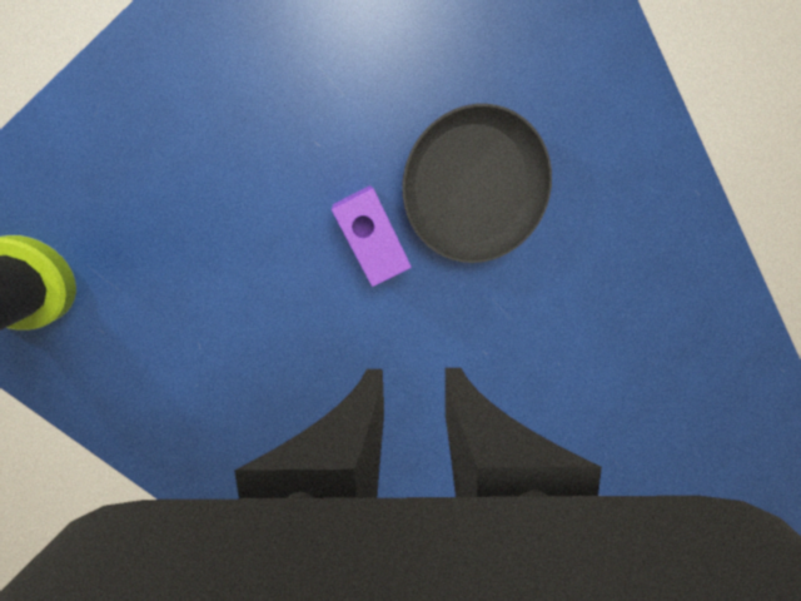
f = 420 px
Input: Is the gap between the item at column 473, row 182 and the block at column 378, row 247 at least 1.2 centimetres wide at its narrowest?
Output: yes
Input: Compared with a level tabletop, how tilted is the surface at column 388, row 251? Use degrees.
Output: about 0 degrees
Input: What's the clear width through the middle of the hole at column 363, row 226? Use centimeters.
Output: about 2.1 centimetres
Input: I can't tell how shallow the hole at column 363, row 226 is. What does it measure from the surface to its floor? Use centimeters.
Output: about 3.2 centimetres
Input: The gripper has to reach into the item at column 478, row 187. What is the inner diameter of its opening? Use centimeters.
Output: about 14.4 centimetres
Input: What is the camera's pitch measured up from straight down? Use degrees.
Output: about 20 degrees
